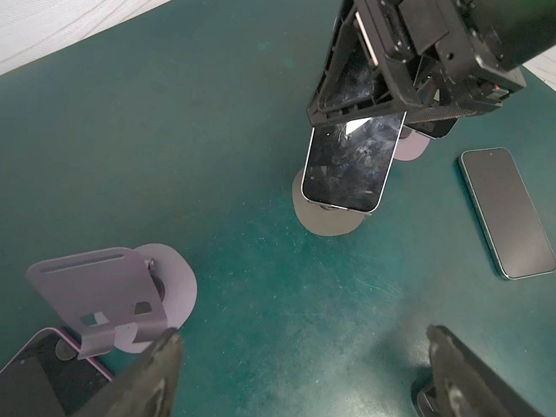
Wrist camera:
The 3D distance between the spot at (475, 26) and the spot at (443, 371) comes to 5.4 inches.
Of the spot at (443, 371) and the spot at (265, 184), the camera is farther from the spot at (265, 184).
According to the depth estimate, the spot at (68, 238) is 11.4 inches from the camera.
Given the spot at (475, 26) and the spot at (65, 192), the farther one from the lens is the spot at (65, 192).
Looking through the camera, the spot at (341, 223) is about 11.9 inches away.
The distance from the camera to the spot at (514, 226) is 12.0 inches.
